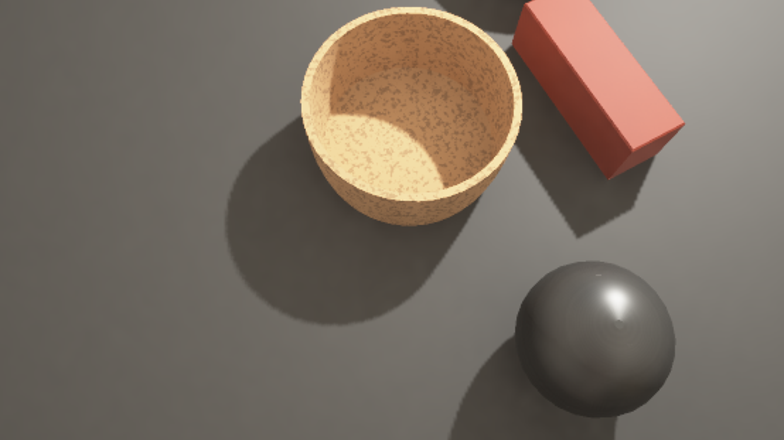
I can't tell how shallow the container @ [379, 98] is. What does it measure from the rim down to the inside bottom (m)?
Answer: 0.04 m.
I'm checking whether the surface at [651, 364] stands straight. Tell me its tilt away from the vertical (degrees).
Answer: 53 degrees.
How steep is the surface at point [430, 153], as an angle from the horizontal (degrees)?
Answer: 0 degrees.
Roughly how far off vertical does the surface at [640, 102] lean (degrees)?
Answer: 90 degrees.
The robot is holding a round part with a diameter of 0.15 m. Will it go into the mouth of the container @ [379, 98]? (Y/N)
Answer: N.
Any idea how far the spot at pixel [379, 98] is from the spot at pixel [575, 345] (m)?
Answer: 0.15 m.
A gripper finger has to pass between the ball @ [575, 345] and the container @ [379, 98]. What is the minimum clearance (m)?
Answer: 0.04 m.
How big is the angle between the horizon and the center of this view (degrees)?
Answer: 71 degrees.
